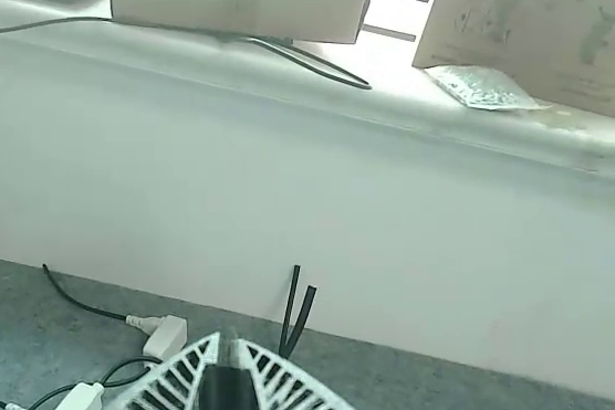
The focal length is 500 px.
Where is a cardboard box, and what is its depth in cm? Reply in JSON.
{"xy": [301, 11], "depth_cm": 36.5}
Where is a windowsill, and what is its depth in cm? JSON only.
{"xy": [564, 137], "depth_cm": 35.2}
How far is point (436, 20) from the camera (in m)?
0.38
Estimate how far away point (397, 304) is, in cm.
49.0
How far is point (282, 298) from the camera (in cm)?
50.8
